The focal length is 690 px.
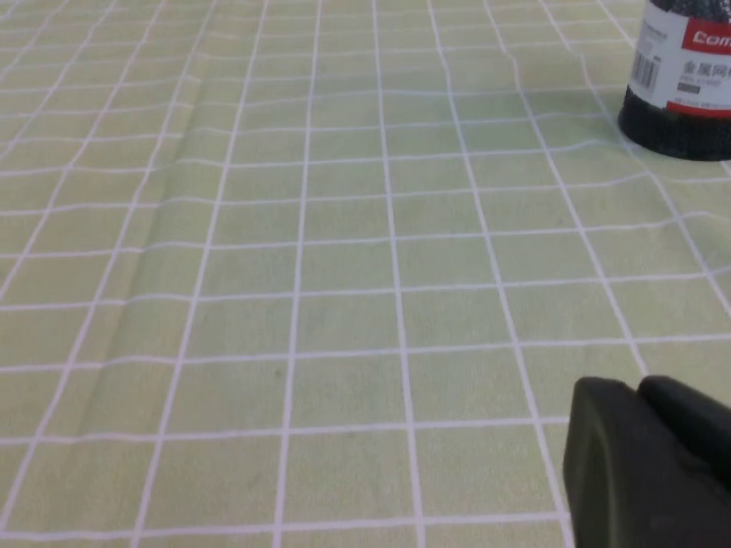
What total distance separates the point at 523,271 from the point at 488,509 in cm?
13.0

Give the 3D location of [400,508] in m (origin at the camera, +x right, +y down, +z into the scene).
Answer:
(0.014, 0.078, 0.241)

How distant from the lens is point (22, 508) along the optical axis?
9.80 inches

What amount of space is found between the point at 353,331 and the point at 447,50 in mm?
307

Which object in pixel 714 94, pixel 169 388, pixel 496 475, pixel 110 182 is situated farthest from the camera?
pixel 110 182

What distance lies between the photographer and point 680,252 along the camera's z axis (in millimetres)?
336

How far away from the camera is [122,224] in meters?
0.379

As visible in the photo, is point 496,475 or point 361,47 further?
point 361,47

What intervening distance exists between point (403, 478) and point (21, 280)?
220 mm

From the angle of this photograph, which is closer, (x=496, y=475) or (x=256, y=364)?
(x=496, y=475)

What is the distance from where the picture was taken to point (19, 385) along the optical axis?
0.294 metres

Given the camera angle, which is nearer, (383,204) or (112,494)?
(112,494)

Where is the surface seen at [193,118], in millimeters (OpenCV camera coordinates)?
(-111, -112, 468)

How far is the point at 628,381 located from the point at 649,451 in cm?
20.6

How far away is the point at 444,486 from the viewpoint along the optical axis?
247mm

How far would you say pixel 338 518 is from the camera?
0.786ft

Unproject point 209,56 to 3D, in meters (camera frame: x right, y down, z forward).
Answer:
(-0.117, -0.178, 0.545)

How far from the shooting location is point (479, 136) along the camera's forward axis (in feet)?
1.413

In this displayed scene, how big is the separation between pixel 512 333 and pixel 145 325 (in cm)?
16.5

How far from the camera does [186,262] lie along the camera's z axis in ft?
1.149

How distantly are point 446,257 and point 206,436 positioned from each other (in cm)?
14.6

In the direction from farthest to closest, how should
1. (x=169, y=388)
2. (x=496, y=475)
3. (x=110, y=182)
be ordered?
(x=110, y=182), (x=169, y=388), (x=496, y=475)

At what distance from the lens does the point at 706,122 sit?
15.04 inches
